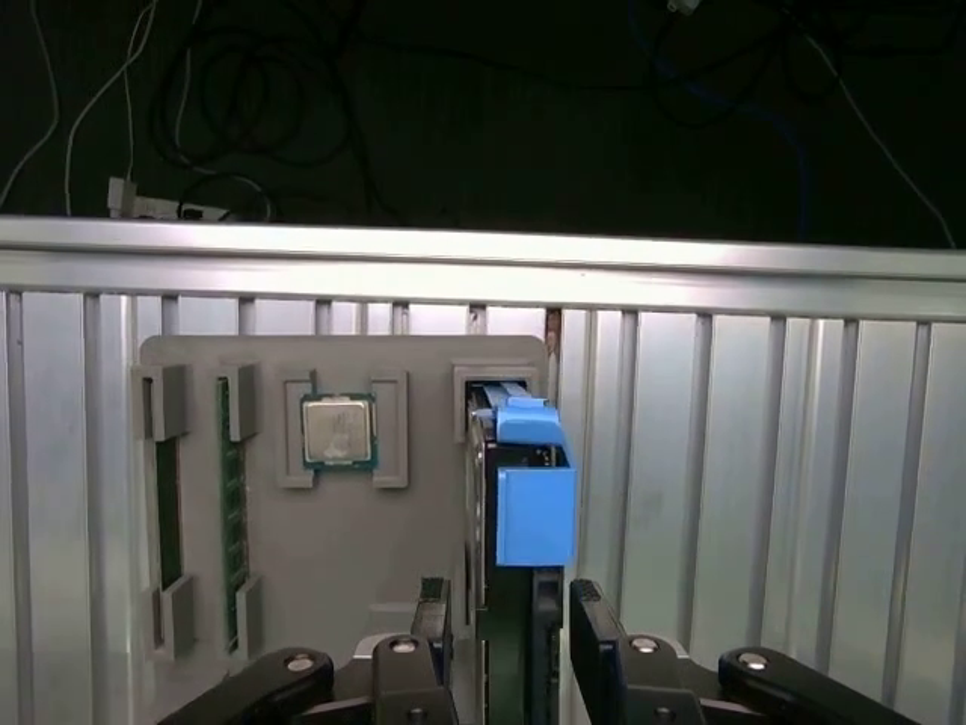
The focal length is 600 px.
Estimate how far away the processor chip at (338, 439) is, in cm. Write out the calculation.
Physical size ≈ 3.5 cm
Edges: (338, 394), (338, 465)
Apparent size = 465 - 394 = 71 px
Distance from the camera = focal length × physical size / apparent size = 600 × 3.5 / 71 = 29.6 cm
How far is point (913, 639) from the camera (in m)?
0.33
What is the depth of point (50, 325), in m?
0.30
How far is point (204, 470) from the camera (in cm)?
30.3
